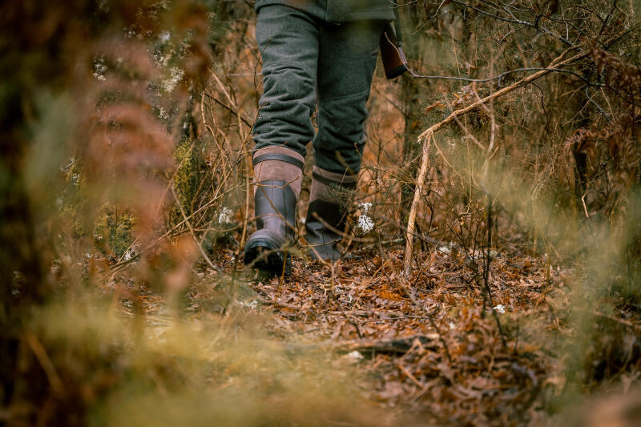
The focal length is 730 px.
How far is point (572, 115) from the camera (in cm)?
264.6
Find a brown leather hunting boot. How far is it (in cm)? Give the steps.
Pixel: (274, 209)
Endpoints: (268, 271), (280, 147)
Size in the image = sqrt((280 - 268)**2 + (271 - 147)**2) = 125 px
Real size ~ 40.0 cm
Distance = focal length * real size / size in the image = 730 * 40.0 / 125 = 233.6 cm
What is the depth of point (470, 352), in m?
1.61
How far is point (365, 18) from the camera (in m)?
2.49
